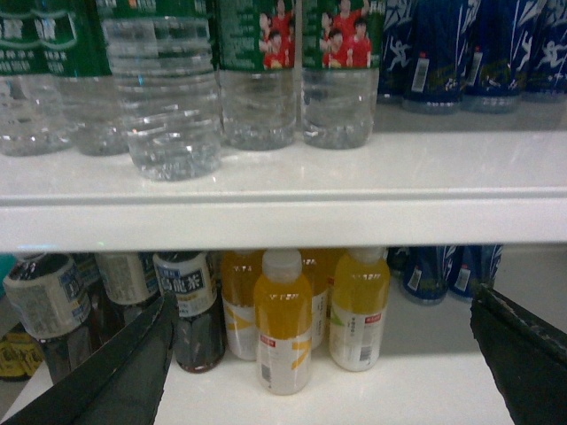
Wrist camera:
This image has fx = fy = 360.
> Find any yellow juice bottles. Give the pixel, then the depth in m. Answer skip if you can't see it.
283,328, 0.366 meters
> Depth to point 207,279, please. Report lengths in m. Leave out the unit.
0.395
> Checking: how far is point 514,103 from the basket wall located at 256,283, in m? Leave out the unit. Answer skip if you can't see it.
skip
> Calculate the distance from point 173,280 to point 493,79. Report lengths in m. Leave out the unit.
0.428
